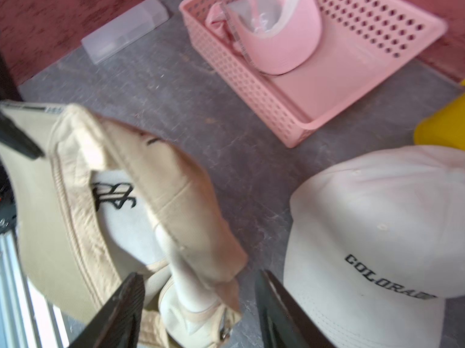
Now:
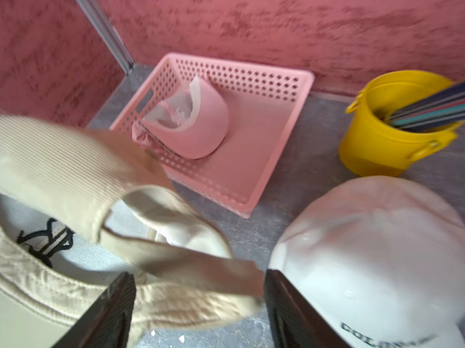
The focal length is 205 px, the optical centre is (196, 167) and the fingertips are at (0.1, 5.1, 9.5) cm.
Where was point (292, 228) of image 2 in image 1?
[341, 165]
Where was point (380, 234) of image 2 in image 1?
[448, 191]
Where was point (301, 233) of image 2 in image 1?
[353, 169]
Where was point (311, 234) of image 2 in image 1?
[365, 172]
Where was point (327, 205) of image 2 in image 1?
[398, 153]
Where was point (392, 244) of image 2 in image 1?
[457, 203]
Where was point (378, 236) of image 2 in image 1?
[444, 192]
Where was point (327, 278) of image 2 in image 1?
[367, 207]
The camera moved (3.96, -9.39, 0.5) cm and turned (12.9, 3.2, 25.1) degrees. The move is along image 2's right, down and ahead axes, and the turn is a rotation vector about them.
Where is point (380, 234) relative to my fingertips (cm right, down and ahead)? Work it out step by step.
Same point in image 1: (448, 191)
Lens distortion: small
Corrected for the turn = (448, 191) rotated by (-12.9, -3.2, -25.1) degrees = (417, 133)
Parallax in y = 133 - 234 = -101 px
Pixels from centre = 133 - 167 = -34 px
Depth = (focal length * move down - pixels from centre * move ahead) / parallax = (205 * (-9.39) - (-34) * 0.5) / (-101) = (-1924.95 - (-17)) / (-101) = -1907.95 / (-101) = 18.9 cm
Right of the camera: about 17.1 cm
Down from the camera: about 5.8 cm
From the fingertips = (right, down, depth) - fingertips = (17.1, 5.8, 18.9) - (0.1, 5.1, 9.5) = (17.0, 0.7, 9.4) cm
Between the fingers? no
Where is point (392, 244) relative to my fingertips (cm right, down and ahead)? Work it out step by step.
Same point in image 1: (457, 203)
Lens distortion: small
Corrected for the turn = (457, 203) rotated by (-12.9, -3.2, -25.1) degrees = (430, 139)
Parallax in y = 139 - 244 = -105 px
Pixels from centre = 139 - 167 = -28 px
Depth = (focal length * move down - pixels from centre * move ahead) / parallax = (205 * (-9.39) - (-28) * 0.5) / (-105) = (-1924.95 - (-14)) / (-105) = -1910.95 / (-105) = 18.2 cm
Right of the camera: about 17.4 cm
Down from the camera: about 6.5 cm
From the fingertips = (right, down, depth) - fingertips = (17.4, 6.5, 18.2) - (0.1, 5.1, 9.5) = (17.3, 1.4, 8.7) cm
Between the fingers? no
